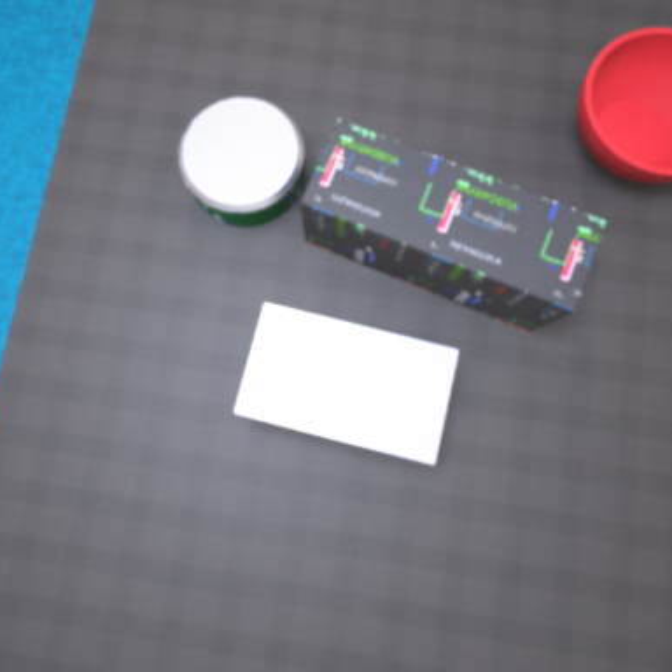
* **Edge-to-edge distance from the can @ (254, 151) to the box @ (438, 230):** 17 mm
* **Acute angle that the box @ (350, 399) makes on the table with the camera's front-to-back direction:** 80 degrees
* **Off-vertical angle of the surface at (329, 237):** 0 degrees
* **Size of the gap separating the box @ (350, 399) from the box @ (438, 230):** 42 mm
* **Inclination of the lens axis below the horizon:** 80 degrees
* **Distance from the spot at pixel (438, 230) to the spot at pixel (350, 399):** 111 mm
